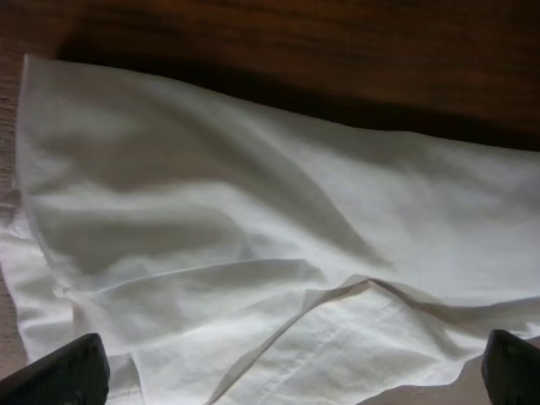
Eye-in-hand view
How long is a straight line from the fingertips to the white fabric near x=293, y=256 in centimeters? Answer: 6.7
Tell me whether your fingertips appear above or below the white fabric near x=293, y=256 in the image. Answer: below
